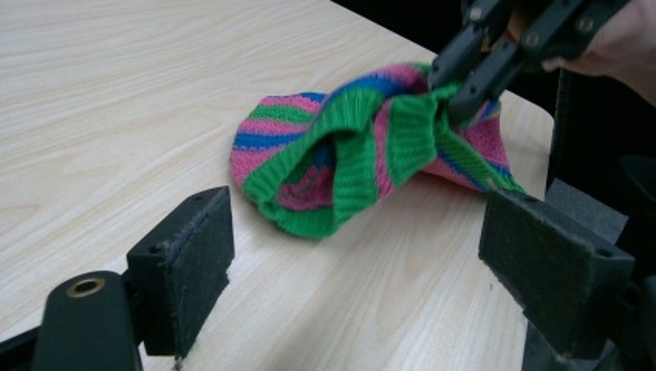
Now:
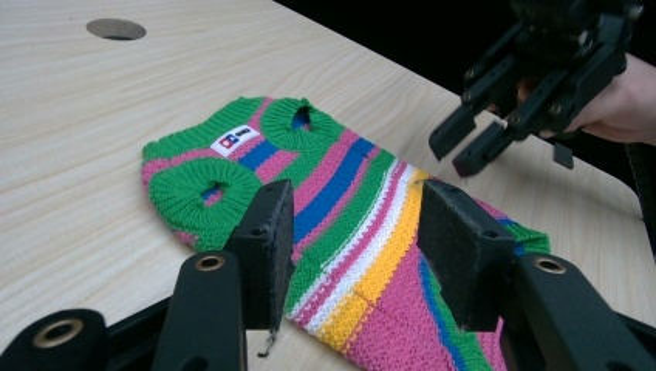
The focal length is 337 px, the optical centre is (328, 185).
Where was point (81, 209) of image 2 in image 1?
[50, 76]
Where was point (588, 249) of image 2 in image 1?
hidden
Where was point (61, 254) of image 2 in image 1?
[32, 99]
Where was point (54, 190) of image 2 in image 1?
[28, 62]
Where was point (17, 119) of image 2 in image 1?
out of view
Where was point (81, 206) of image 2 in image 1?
[50, 74]
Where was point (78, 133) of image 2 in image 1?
[49, 30]
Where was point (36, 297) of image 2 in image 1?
[12, 120]
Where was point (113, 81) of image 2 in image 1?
out of view
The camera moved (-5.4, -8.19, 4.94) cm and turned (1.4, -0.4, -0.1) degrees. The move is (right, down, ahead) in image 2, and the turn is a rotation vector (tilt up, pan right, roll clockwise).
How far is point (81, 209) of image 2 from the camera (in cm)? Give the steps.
In image 1: (50, 76)
Lens distortion: small
Without the rotation = (50, 76) rotated by (-1.4, 0.4, 0.1) degrees = (56, 85)
Shift in y = 85 - 209 = -124 px
Pixels from centre = 85 - 185 = -100 px
Depth = (focal length × move down - pixels from centre × move ahead) / shift = (337 × (-8.19) - (-100) × 4.94) / (-124) = (-2760.03 - (-494)) / (-124) = -2266.03 / (-124) = 18.3 cm
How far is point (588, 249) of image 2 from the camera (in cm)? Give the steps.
In image 1: hidden, so can't triangulate
Estimated depth ≈ 27.1 cm
